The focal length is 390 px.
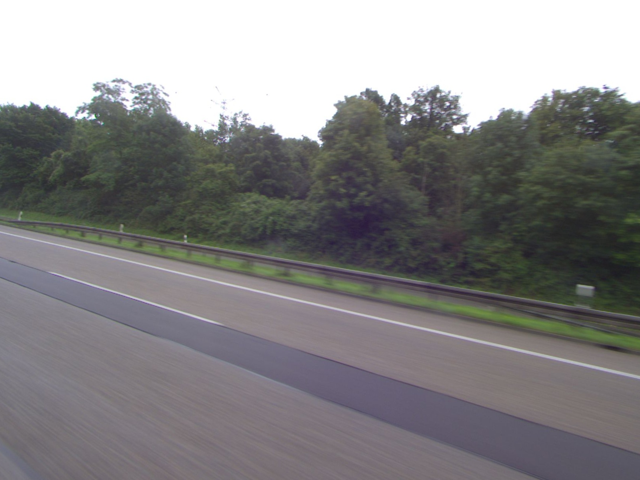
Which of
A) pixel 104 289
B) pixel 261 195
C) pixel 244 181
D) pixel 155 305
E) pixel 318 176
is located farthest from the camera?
pixel 244 181

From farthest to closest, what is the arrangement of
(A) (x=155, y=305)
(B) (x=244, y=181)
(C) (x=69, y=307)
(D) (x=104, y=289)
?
(B) (x=244, y=181)
(D) (x=104, y=289)
(A) (x=155, y=305)
(C) (x=69, y=307)

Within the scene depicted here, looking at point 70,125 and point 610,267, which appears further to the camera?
point 70,125

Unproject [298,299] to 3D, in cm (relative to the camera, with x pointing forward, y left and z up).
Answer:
(1085, 58, -156)

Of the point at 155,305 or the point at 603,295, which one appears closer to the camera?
the point at 155,305

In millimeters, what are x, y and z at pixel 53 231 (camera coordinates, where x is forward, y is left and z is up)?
(26501, 17116, 482)

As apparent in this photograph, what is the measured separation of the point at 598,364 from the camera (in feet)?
23.4

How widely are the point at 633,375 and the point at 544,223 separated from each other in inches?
829

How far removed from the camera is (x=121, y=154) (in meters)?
48.2

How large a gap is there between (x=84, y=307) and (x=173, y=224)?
36009 mm

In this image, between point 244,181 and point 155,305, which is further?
point 244,181

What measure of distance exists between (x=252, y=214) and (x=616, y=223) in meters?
28.6

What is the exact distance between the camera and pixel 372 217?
108ft

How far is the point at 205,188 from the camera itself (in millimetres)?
41873

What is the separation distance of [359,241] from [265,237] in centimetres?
958

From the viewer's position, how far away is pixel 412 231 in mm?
30757

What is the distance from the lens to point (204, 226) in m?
39.6

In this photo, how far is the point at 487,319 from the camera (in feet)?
35.4

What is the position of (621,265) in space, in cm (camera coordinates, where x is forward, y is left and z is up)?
(2433, -1945, -158)

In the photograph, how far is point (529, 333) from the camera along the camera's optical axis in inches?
388

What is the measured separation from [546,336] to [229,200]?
36240 millimetres

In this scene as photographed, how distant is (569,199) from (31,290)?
26943 mm

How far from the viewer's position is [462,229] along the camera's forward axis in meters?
28.9
